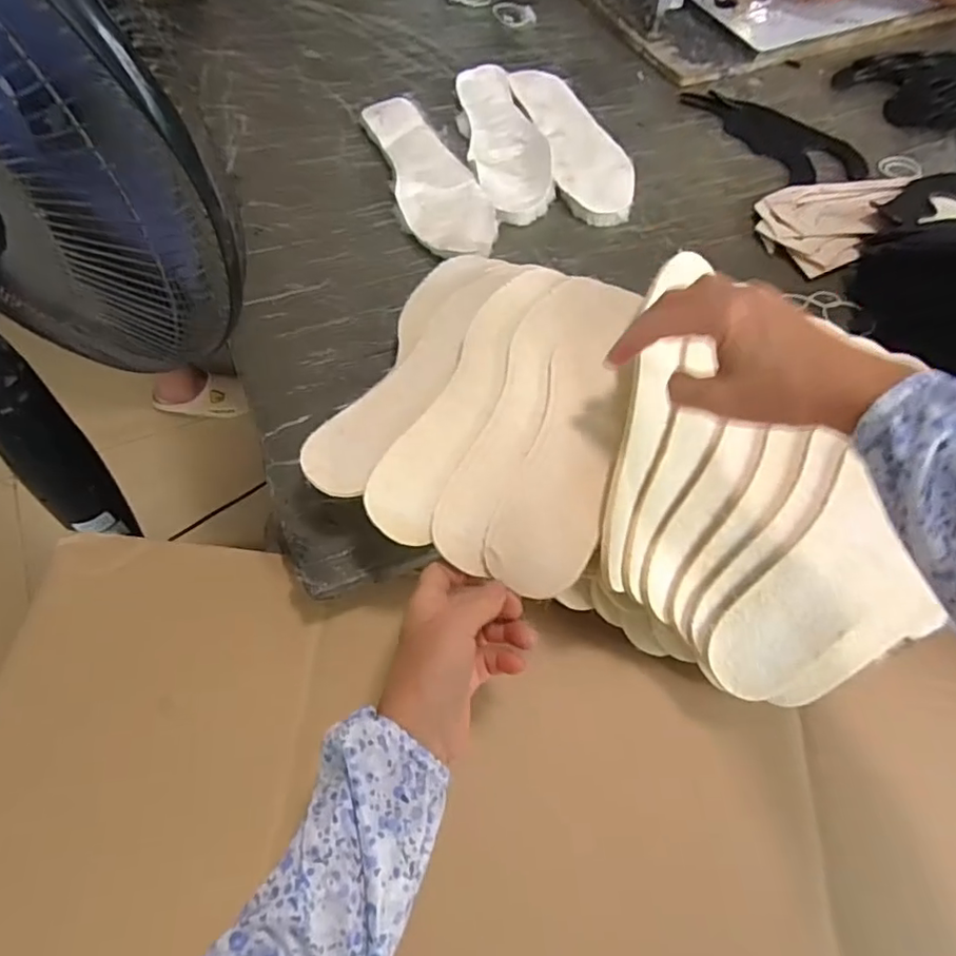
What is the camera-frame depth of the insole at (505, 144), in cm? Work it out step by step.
Edge pixels: (465, 70), (540, 217)
Actual span parallel to the image plane ≈ 19.3 cm
Apparent span = √((540 − 465)² + (217 − 70)²) = 165 px
Focal length ≈ 620 px
Depth = focal length × actual span ÷ apparent span = 620 × 19.3 ÷ 165 = 72.5 cm
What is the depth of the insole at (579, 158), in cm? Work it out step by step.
Edge pixels: (540, 70), (614, 226)
Actual span parallel to the image plane ≈ 20.3 cm
Apparent span = √((614 − 540)² + (226 − 70)²) = 173 px
Depth = focal length × actual span ÷ apparent span = 620 × 20.3 ÷ 173 = 72.8 cm
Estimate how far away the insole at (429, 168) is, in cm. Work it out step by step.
Edge pixels: (380, 101), (478, 256)
Actual span parallel to the image plane ≈ 20.0 cm
Apparent span = √((478 − 380)² + (256 − 101)²) = 183 px
Depth = focal length × actual span ÷ apparent span = 620 × 20.0 ÷ 183 = 67.8 cm
